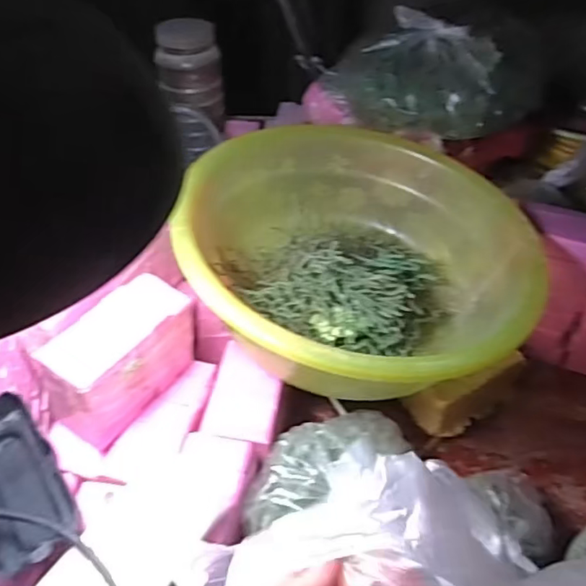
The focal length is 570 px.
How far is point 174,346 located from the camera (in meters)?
0.389

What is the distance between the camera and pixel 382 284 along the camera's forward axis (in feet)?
1.397

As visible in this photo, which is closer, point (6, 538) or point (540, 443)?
point (6, 538)

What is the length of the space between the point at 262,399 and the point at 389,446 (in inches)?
3.63

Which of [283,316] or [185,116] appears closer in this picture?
[283,316]

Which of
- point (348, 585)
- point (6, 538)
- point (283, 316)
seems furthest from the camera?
point (283, 316)

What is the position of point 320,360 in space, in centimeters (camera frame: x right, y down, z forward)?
(1.6, 3.8, 32.8)

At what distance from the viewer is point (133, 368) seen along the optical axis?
357 mm

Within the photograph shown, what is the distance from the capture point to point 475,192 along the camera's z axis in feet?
1.543

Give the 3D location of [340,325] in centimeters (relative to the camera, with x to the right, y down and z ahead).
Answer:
(3.5, 2.4, 43.1)

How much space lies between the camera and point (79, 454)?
0.371 meters

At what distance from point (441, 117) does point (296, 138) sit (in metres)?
0.145

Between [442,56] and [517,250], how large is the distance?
0.712 ft

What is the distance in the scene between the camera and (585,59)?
70.7 centimetres

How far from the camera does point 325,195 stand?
53.2cm

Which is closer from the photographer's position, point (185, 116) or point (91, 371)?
point (91, 371)

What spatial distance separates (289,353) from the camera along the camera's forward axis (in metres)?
0.332

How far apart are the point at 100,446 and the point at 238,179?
0.236 m

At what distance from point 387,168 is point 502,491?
0.933 ft

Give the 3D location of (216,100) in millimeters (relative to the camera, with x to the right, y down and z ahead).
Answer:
(-101, -251, 724)

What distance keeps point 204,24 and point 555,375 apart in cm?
54.6

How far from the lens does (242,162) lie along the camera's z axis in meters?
0.475

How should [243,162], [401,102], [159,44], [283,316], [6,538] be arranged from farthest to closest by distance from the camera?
[159,44] → [401,102] → [243,162] → [283,316] → [6,538]
